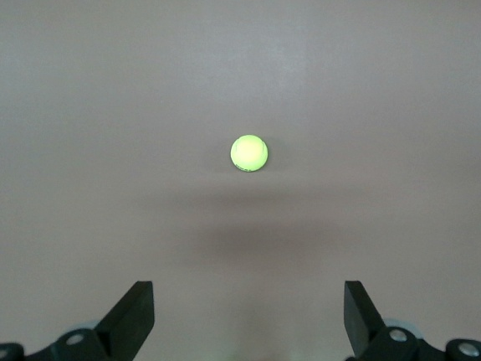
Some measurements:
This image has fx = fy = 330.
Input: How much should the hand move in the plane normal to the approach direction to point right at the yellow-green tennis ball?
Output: Correction is 2.6 cm left and 5.1 cm up.
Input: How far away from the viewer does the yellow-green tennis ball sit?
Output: 56.9 cm, roughly.
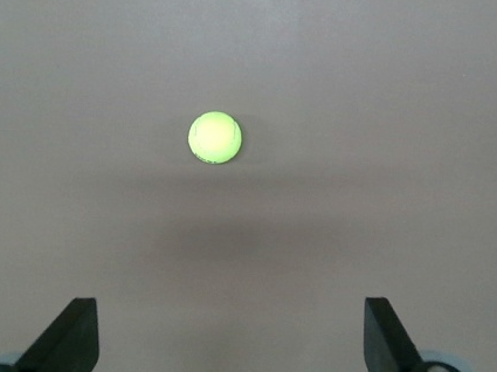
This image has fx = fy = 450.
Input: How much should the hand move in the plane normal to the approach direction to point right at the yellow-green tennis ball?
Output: Correction is 4.7 cm left and 2.0 cm up.
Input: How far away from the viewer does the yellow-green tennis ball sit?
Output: 56.0 cm, roughly.
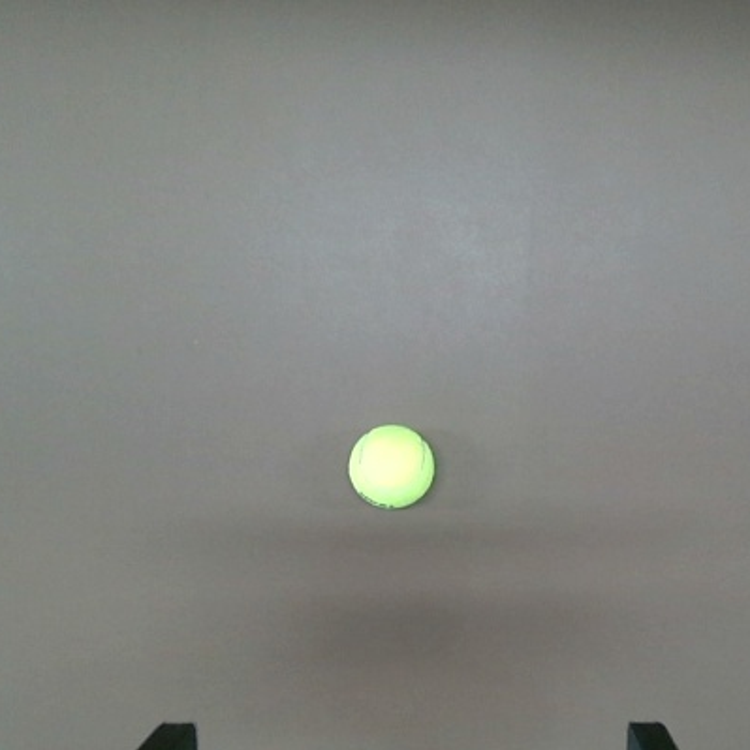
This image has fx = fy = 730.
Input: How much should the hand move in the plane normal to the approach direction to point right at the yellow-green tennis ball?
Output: Correction is 4.5 cm left and 2.7 cm up.
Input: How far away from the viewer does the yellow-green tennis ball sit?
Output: 55.9 cm, roughly.
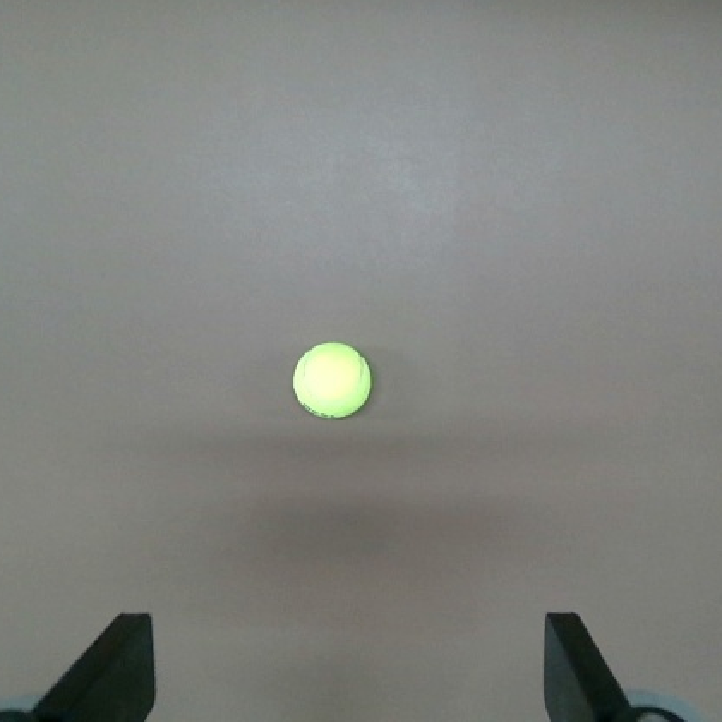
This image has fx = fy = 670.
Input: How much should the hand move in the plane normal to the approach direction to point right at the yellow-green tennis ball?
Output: Correction is 4.2 cm left and 2.0 cm up.
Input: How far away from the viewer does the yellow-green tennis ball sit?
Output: 56.1 cm, roughly.
